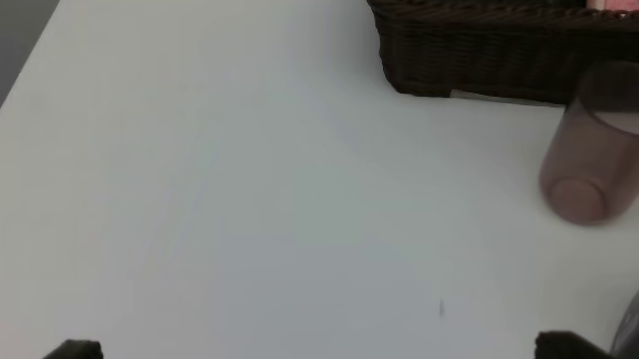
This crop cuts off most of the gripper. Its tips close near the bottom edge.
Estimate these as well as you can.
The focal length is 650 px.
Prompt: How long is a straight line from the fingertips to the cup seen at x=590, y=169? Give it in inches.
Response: 13.7 in.

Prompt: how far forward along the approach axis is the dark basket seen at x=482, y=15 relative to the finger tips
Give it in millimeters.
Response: 358 mm.

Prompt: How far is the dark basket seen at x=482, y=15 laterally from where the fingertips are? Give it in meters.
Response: Right 0.123 m.

